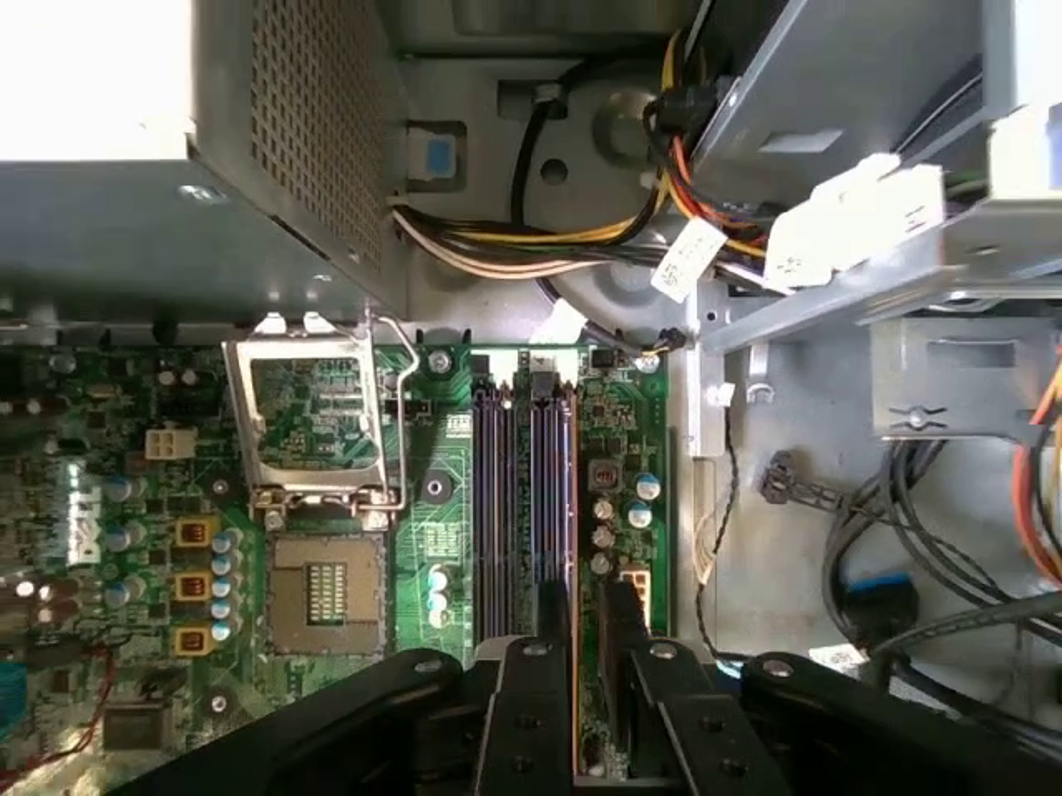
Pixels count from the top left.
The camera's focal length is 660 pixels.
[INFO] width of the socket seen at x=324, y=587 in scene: 4.0 cm
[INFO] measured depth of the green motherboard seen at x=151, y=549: 22.7 cm
